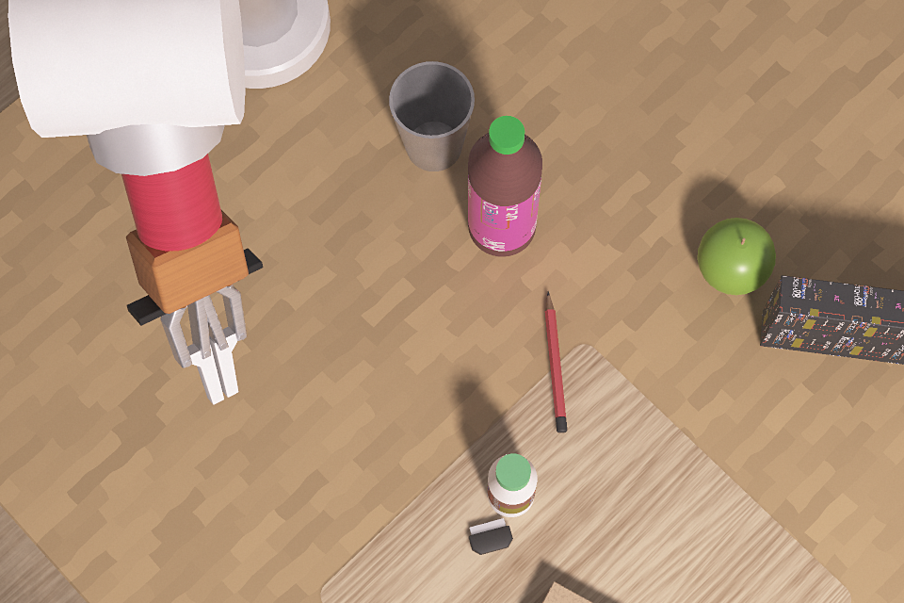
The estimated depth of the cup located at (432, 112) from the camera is 1.56 m.
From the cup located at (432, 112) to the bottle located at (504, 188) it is 0.20 m.
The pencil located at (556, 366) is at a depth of 1.48 m.
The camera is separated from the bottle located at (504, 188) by 1.38 m.
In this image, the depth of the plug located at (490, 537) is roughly 1.43 m.
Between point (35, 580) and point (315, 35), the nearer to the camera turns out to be point (315, 35).
